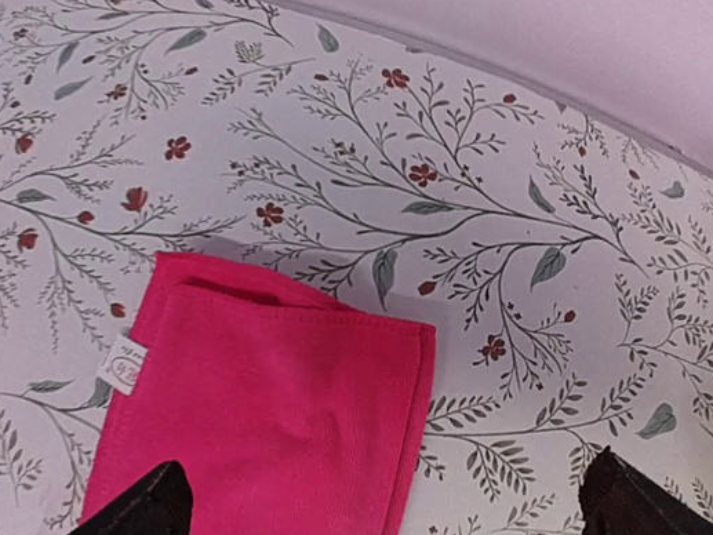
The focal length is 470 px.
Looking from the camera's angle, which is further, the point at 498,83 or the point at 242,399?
the point at 498,83

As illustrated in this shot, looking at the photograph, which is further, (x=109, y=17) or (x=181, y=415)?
(x=109, y=17)

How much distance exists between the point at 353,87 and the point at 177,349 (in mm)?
190

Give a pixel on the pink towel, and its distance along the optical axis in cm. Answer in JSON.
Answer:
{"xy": [269, 432], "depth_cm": 20.0}

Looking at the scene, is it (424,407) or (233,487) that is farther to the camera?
(424,407)

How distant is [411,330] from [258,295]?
0.07m

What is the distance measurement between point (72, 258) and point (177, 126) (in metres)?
0.10

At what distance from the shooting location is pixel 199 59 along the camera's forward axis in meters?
0.28

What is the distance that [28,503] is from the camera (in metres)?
0.18

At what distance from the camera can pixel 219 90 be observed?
10.89 inches

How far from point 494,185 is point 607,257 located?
3.31 inches

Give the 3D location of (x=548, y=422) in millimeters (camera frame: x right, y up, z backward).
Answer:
(100, -82, -224)

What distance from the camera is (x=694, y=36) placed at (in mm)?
223

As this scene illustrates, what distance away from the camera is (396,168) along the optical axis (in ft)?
0.88

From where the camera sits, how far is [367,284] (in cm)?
24.2

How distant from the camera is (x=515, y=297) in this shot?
0.25 metres

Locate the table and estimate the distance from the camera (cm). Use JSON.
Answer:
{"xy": [352, 87], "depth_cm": 28.5}

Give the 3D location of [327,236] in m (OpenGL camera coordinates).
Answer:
(-0.015, 0.016, -0.249)

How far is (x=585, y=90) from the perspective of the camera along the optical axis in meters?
0.30
